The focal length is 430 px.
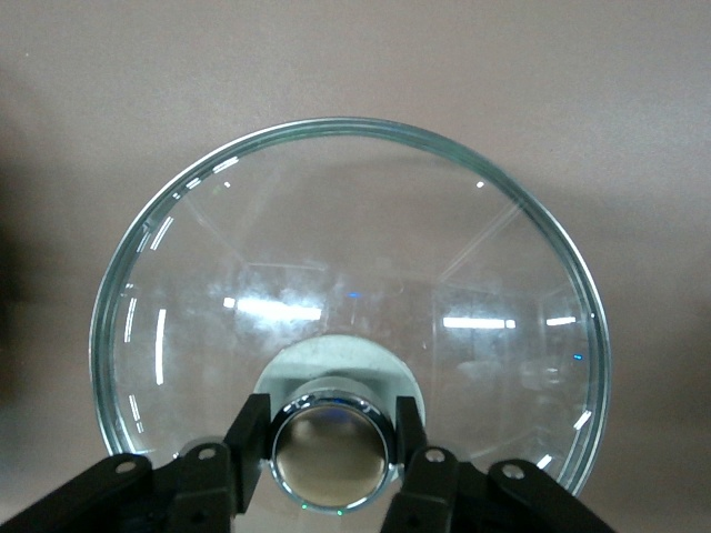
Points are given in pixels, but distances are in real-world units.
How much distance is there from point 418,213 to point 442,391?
0.405ft

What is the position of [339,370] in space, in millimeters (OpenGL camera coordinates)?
(-7, -37, -161)

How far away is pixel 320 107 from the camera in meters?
0.308

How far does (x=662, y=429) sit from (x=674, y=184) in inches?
7.90

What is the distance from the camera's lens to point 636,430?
0.356 meters

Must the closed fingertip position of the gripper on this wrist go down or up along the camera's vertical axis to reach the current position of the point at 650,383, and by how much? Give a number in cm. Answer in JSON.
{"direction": "down", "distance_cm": 2.9}

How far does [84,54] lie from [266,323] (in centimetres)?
24.0

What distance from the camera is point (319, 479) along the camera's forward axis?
0.138 metres

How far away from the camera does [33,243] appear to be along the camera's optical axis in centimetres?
34.5

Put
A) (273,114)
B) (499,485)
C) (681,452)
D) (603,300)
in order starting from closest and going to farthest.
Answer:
(499,485), (273,114), (603,300), (681,452)

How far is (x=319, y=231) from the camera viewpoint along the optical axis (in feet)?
0.948

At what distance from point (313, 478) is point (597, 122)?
297 millimetres

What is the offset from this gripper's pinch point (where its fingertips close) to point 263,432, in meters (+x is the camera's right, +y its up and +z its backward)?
(-0.023, 0.006, 0.015)

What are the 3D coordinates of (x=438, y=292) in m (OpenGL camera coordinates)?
(0.053, -0.014, -0.290)

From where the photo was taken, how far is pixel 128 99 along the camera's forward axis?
31.3 centimetres

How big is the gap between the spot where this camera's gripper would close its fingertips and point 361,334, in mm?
117

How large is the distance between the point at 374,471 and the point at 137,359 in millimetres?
155

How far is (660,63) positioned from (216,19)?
30.5cm

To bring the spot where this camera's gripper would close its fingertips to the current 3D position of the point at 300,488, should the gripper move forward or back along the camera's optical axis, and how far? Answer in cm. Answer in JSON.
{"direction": "back", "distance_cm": 2.5}

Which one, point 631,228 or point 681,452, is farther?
point 681,452

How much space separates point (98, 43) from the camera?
305 millimetres

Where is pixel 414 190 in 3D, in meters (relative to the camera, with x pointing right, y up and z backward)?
(0.039, 0.056, -0.300)

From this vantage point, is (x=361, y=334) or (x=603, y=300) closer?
(x=361, y=334)

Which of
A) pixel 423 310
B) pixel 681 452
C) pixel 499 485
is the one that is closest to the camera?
pixel 499 485

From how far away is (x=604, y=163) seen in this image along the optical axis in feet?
1.005

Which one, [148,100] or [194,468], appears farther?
[148,100]

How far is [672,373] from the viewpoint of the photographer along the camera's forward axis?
0.342 m
